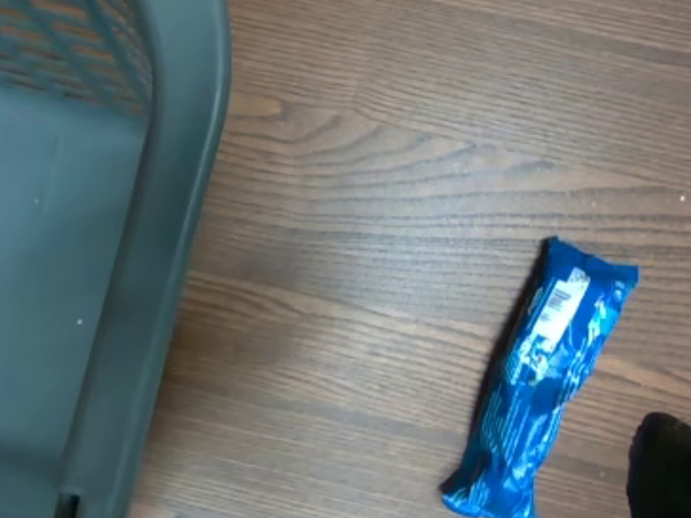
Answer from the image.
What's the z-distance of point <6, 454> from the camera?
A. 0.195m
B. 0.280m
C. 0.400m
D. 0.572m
C
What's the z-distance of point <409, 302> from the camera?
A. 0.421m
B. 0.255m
A
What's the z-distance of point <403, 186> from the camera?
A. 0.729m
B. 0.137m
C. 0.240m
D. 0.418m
D
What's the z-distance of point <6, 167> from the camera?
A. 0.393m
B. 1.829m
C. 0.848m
A
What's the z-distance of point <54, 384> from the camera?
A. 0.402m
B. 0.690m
A
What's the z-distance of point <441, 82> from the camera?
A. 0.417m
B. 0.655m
A
